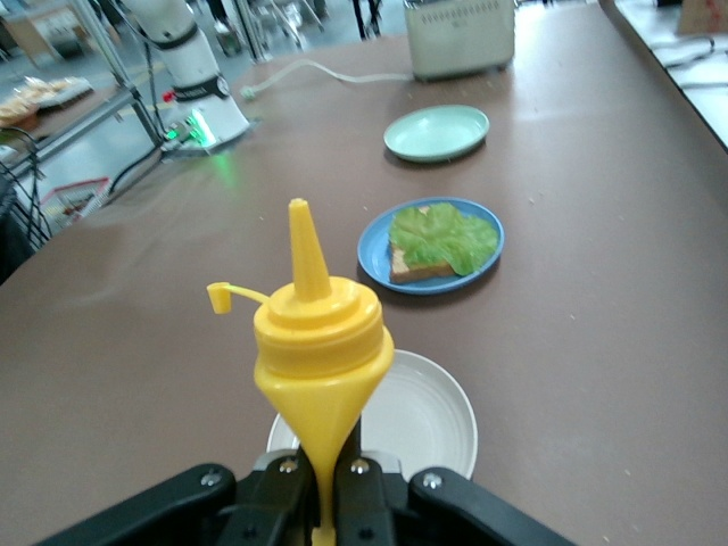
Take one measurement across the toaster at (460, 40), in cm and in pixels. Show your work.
Actual size ~ 24.6 cm
Edges: (408, 40), (513, 40)
Size in pixels = 513 - 408 = 105 px
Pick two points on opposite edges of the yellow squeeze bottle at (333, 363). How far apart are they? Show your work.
Actual size ~ 3.9 cm
Edges: (264, 393), (391, 339)
Size in pixels = sqrt((391 - 264)**2 + (393 - 339)**2) = 138 px
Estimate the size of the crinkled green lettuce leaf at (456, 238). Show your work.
Actual size ~ 14.7 cm
Edges: (391, 228), (496, 245)
Size in pixels = sqrt((496 - 391)**2 + (245 - 228)**2) = 106 px
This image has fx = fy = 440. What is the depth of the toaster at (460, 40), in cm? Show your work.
Depth = focal length * actual size / size in pixels = 440 * 24.6 / 105 = 103.1 cm
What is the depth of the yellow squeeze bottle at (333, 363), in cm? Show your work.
Depth = focal length * actual size / size in pixels = 440 * 3.9 / 138 = 12.4 cm
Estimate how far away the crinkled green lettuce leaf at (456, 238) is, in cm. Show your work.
Depth = focal length * actual size / size in pixels = 440 * 14.7 / 106 = 61.0 cm
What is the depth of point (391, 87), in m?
1.138
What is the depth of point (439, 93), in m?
1.037
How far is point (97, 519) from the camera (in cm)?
9.5
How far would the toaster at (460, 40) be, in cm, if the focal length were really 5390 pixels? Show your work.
Depth = focal length * actual size / size in pixels = 5390 * 24.6 / 105 = 1262.8 cm
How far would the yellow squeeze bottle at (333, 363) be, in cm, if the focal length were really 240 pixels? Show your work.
Depth = focal length * actual size / size in pixels = 240 * 3.9 / 138 = 6.8 cm
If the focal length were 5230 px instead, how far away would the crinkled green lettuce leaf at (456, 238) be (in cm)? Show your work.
Depth = focal length * actual size / size in pixels = 5230 * 14.7 / 106 = 725.3 cm
